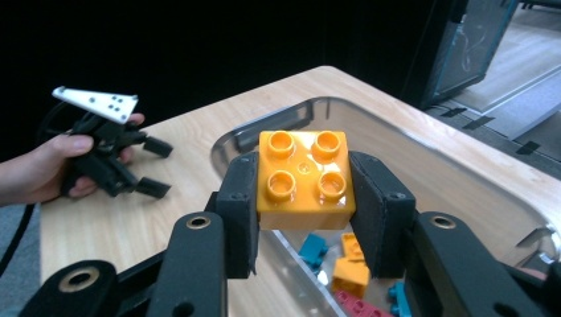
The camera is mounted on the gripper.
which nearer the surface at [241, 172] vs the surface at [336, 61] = The surface at [241, 172].
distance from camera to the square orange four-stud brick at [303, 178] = 0.3 feet.
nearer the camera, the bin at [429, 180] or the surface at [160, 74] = The bin at [429, 180].
